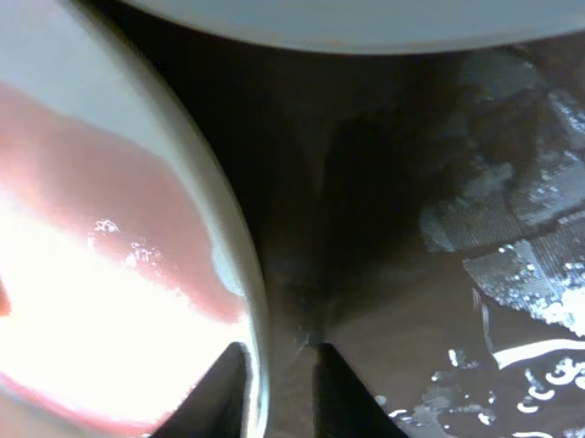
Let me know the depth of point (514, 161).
69 mm
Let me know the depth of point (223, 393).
67 mm
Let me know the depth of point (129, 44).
83 mm
